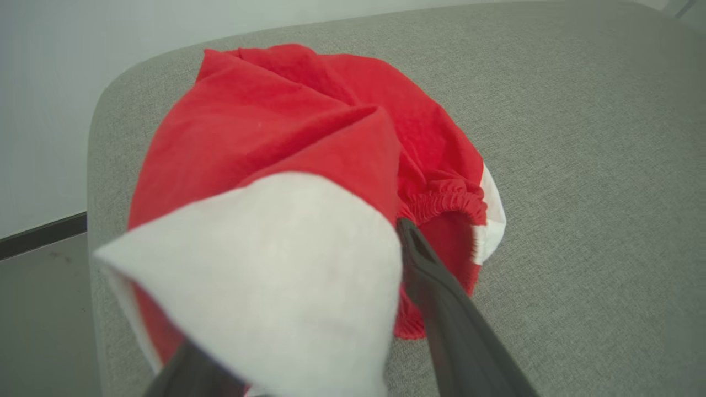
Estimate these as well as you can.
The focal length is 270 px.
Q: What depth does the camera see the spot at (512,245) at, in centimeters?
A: 17.4 cm
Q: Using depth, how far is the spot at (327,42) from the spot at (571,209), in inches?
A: 9.5 in
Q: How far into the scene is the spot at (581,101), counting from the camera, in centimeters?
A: 25.1 cm
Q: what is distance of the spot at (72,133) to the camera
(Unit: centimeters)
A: 36.3 cm
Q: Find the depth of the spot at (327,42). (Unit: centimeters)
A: 24.3 cm
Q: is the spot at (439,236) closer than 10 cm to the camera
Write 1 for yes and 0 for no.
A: 0
